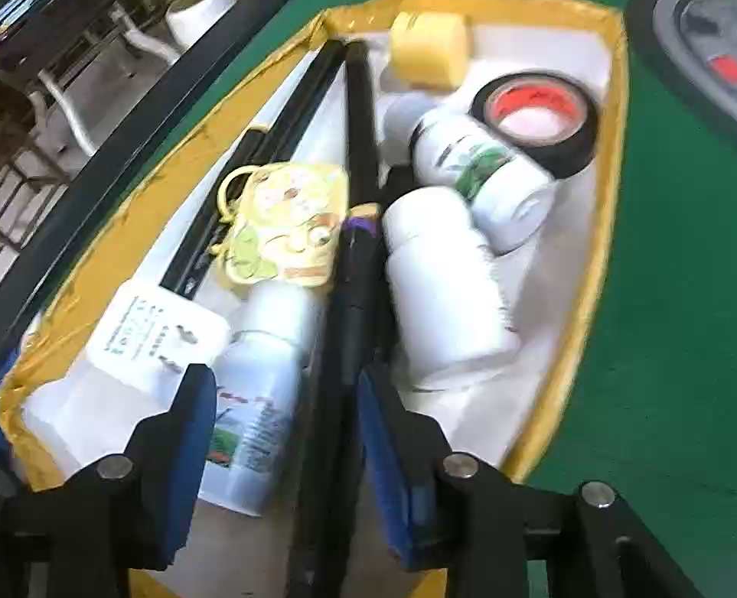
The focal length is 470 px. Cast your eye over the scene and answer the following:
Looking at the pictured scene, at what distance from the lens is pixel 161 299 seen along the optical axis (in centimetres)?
15.9

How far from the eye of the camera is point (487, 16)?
21.5cm

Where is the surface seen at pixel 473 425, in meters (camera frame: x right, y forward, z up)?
(0.035, 0.148, -0.042)

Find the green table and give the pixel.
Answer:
(712,349)

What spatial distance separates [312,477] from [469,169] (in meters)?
0.117

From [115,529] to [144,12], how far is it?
3.018 metres

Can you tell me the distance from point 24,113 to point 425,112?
2221 millimetres

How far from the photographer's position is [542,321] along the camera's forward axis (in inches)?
6.28

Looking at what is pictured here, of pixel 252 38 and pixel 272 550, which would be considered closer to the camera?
pixel 272 550

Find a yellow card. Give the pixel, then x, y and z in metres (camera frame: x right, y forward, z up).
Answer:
(283,226), at (-0.031, 0.172, 0.027)

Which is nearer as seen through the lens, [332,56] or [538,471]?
[538,471]

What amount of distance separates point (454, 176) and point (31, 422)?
20.2cm

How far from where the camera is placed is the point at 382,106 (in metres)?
0.225

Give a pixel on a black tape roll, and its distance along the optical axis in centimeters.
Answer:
[536,115], 19.5 centimeters

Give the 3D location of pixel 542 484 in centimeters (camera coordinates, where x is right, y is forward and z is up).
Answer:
(5.8, 13.7, -6.0)

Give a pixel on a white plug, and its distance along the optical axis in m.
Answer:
[157, 333], 0.157 m

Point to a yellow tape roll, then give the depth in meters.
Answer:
[432,47], 0.212 meters

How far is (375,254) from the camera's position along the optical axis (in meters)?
0.160

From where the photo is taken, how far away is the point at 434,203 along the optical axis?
0.155 m

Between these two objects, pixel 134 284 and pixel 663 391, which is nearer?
pixel 663 391

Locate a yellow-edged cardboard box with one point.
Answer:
(593, 226)

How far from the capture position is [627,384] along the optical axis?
0.144m

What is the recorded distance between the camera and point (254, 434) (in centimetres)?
12.9
